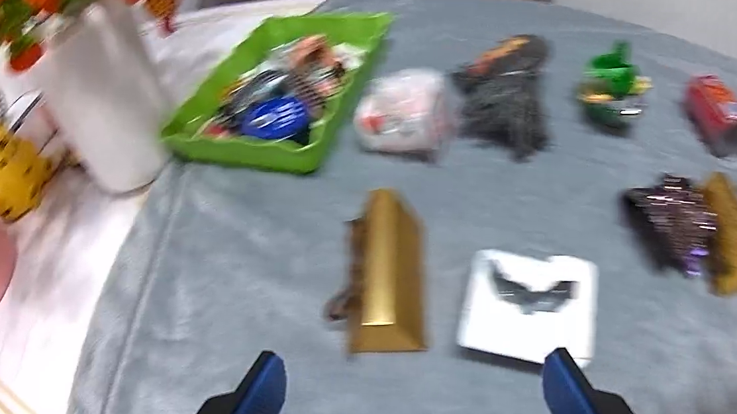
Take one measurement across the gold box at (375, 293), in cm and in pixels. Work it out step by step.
True size ≈ 10.4 cm
Edges: (372, 190), (378, 353)
Apparent size = √((378 - 372)² + (353 - 190)²) = 163 px
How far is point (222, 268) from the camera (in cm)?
28.7
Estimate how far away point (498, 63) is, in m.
0.341
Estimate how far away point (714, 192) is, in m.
0.275
